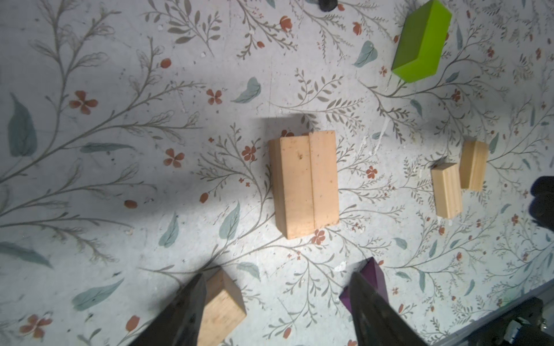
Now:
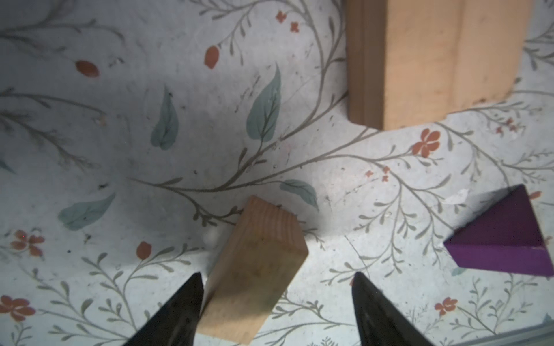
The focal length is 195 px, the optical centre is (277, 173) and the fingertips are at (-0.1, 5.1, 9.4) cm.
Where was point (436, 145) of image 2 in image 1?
[324, 238]
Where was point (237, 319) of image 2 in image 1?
out of view
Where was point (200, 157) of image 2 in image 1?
[188, 251]
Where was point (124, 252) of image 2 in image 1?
[116, 326]
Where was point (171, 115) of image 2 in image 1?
[175, 227]
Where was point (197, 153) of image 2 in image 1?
[186, 249]
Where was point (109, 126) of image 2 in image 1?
[134, 234]
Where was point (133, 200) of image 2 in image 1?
[136, 282]
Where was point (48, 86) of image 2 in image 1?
[102, 213]
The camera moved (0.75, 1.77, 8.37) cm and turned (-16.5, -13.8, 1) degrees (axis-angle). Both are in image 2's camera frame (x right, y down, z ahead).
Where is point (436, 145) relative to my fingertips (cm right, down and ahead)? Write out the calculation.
In image 1: (324, 238)
Lens distortion: small
Without the rotation = (324, 238) rotated by (16.5, 13.8, -1) degrees = (375, 181)
Disparity in x = 375 - 436 = -61 px
Pixels from centre = 375 - 277 = 98 px
Depth = (focal length · move right - pixels from centre · move ahead) / disparity = (195 · 0.75 - 98 · 8.37) / (-61) = (146.25 - 820.26) / (-61) = -674.01 / (-61) = 11.0 cm
Right of the camera = (x - centre x) · depth / focal length = (436 - 277) · 11.0 / 195 = 9.0 cm
Down from the camera = (y - centre y) · depth / focal length = (145 - 173) · 11.0 / 195 = -1.6 cm
From the fingertips = (right, down, depth) - fingertips = (9.0, -1.6, 11.0) - (-0.1, 5.1, 9.4) = (9.1, -6.7, 1.6) cm
Would closing now pinch that exact spot? no
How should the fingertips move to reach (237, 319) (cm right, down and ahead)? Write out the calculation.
In image 1: out of view, so can't triangulate
Depth by eye ≈ 9.2 cm
Right of the camera ≈ -1.9 cm
Down from the camera ≈ 6.5 cm
From the fingertips = (right, down, depth) - fingertips = (-1.9, 6.5, 9.2) - (-0.1, 5.1, 9.4) = (-1.8, 1.4, -0.2) cm
Would closing now pinch that exact spot? maybe
